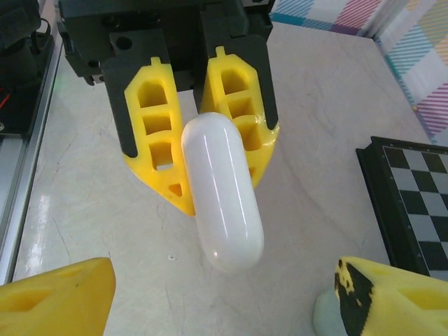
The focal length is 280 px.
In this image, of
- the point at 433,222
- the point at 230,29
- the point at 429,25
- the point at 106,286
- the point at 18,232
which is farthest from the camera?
the point at 429,25

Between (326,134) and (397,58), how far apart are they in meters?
0.387

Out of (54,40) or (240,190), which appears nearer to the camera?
(240,190)

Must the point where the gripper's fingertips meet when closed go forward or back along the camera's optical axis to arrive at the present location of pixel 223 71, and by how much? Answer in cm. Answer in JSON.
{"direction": "forward", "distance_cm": 1.8}

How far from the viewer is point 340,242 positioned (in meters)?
0.400

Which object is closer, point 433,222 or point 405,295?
point 405,295

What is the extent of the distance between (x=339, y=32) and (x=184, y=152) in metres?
0.830

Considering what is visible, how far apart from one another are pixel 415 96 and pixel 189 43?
703 millimetres

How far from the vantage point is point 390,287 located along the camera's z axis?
0.224 feet

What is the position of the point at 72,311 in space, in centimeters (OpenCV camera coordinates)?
(-3.8, 3.7, 7.0)

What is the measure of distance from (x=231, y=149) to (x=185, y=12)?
0.200 ft

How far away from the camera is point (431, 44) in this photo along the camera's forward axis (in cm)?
61.0

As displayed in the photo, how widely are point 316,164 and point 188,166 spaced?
15.68 inches

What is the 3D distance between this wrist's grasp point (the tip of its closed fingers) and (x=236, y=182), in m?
0.031

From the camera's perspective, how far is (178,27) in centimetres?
11.7

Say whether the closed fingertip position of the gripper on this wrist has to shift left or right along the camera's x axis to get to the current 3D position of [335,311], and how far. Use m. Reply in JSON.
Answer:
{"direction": "right", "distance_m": 0.134}

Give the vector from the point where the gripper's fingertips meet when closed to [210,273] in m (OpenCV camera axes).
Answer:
(-0.014, 0.092, 0.241)

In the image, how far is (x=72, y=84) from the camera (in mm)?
415

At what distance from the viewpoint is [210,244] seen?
0.306ft

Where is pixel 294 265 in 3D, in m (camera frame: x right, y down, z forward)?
(0.098, 0.129, 0.365)

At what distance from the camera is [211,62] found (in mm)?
110

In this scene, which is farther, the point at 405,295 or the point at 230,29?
the point at 230,29

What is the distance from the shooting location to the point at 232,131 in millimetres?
99

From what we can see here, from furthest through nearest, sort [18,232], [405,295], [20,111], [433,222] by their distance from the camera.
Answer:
[433,222], [20,111], [18,232], [405,295]

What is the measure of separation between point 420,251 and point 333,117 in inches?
10.56

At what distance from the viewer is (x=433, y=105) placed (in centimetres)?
60.2

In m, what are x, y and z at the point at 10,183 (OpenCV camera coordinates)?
(-0.250, 0.017, 0.325)
